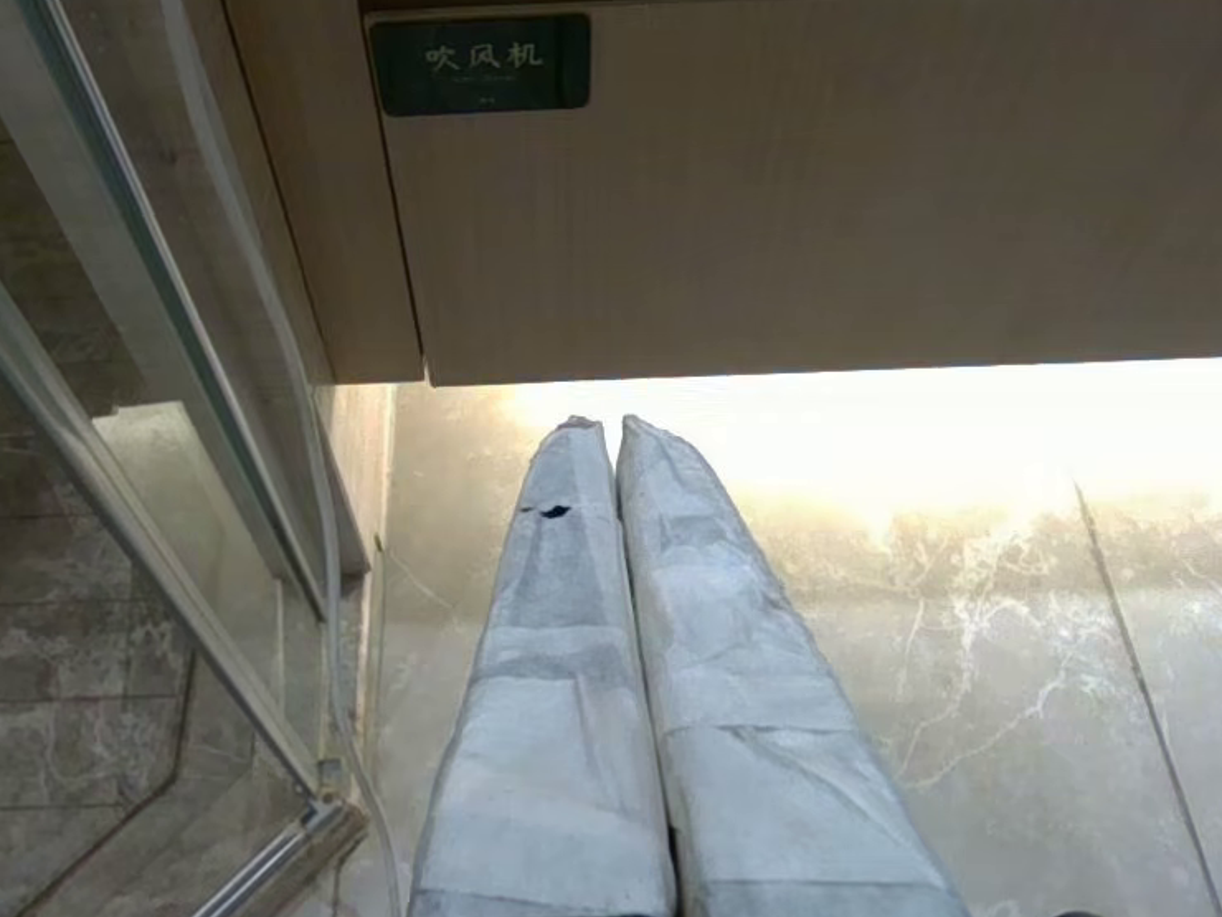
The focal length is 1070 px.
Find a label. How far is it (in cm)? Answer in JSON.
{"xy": [484, 63], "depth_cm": 46.1}
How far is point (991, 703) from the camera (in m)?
0.683
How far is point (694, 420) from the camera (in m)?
0.786
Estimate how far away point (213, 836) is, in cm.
64.7
